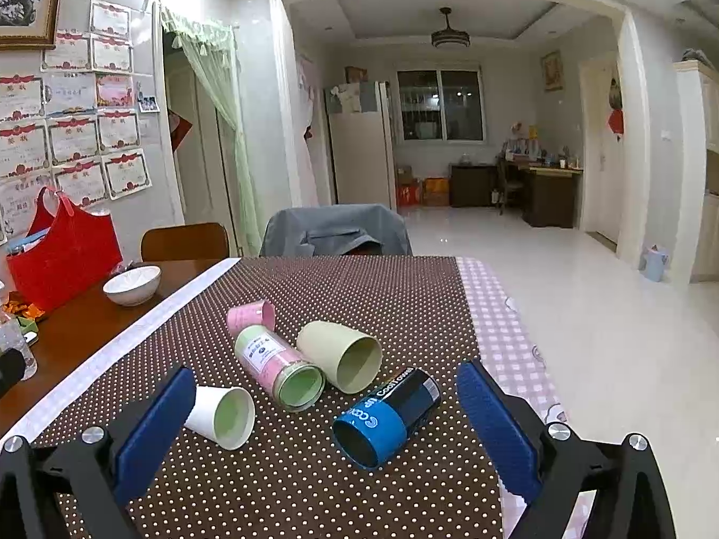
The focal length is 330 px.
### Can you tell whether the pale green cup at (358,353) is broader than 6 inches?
No.

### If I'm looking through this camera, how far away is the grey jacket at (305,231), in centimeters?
Roughly 113 centimeters.

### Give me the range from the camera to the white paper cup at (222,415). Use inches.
Roughly 13 inches.

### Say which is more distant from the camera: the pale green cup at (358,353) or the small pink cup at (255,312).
The small pink cup.

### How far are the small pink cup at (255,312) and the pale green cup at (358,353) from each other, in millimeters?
Roughly 186 millimeters.

